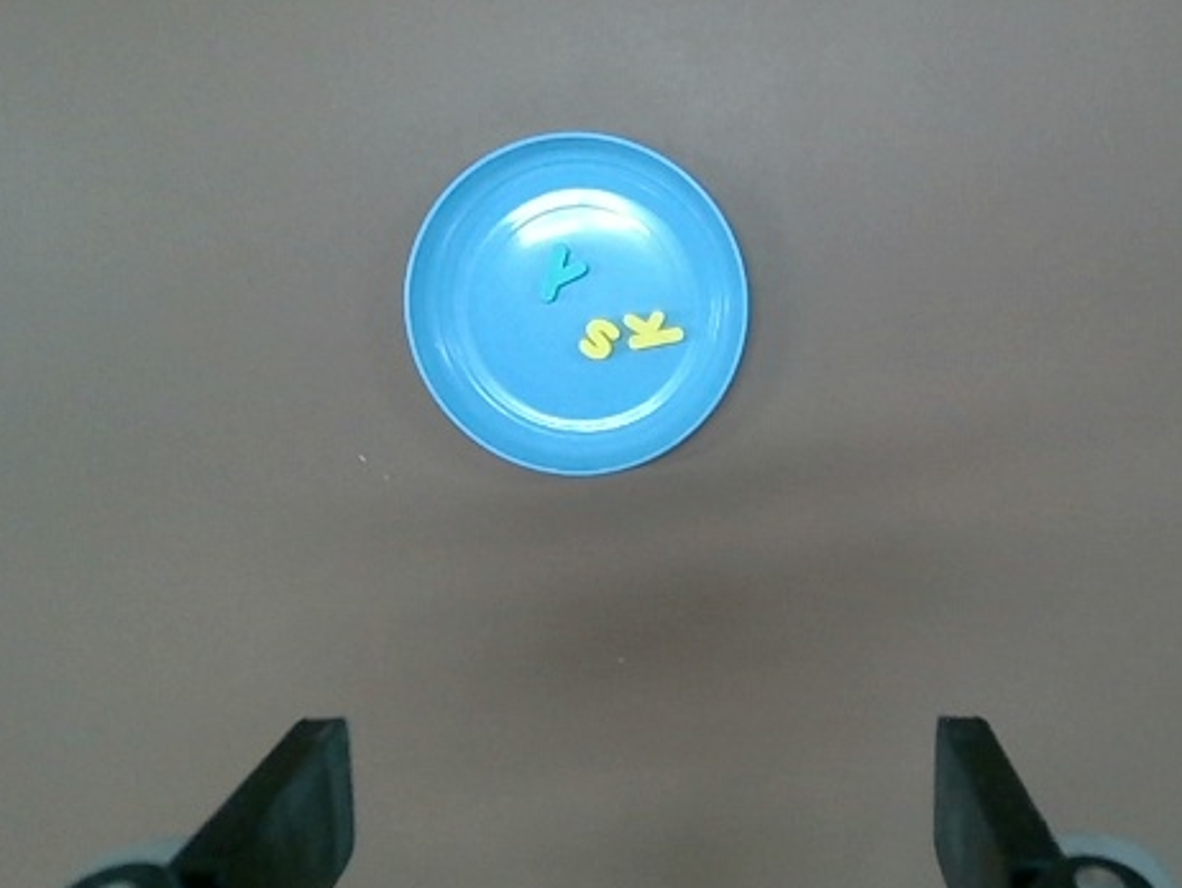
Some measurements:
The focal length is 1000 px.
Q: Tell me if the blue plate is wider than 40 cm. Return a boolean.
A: False
